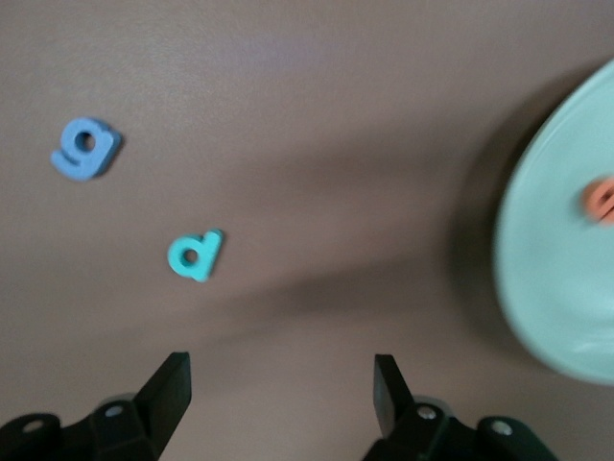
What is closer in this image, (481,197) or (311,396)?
(481,197)

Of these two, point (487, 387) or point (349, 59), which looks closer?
point (349, 59)

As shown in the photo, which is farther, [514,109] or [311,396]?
[311,396]

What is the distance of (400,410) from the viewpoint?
0.373 ft

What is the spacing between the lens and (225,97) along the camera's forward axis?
0.642 ft

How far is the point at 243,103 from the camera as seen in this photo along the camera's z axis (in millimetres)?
197

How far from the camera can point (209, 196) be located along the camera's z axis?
0.211 meters

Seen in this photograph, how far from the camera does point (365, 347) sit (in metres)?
0.243

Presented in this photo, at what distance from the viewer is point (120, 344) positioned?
0.773 feet

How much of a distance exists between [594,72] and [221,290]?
0.794 ft

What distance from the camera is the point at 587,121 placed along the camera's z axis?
0.650ft

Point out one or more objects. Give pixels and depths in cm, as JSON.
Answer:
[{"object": "plate", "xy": [561, 289], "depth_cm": 22.7}]

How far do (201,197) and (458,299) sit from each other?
0.169m

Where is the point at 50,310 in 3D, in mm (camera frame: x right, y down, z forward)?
(-160, 49, 227)

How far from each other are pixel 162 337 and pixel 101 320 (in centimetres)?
3.9

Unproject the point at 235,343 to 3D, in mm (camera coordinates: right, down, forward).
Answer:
(-48, 72, 239)

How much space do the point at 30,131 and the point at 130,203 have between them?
2.45 inches

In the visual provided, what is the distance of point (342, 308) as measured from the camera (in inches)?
9.21
